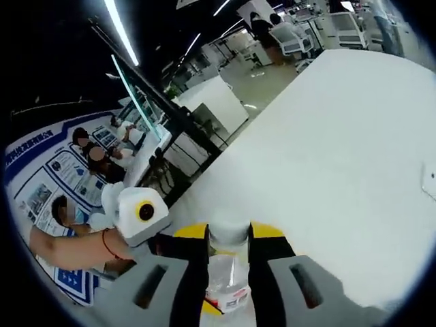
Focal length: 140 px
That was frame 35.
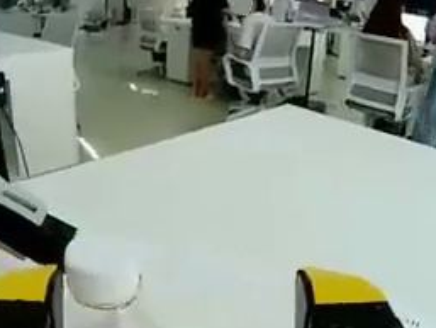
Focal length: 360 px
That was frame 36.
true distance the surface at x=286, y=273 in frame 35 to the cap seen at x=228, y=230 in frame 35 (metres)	0.06
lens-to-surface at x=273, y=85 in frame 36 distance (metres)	2.80
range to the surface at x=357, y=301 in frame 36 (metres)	0.08
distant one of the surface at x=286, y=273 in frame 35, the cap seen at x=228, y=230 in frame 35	cap seen at x=228, y=230 in frame 35
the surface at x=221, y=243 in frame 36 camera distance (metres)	0.43
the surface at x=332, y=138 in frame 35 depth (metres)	0.21
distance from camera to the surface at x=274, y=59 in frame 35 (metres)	2.59
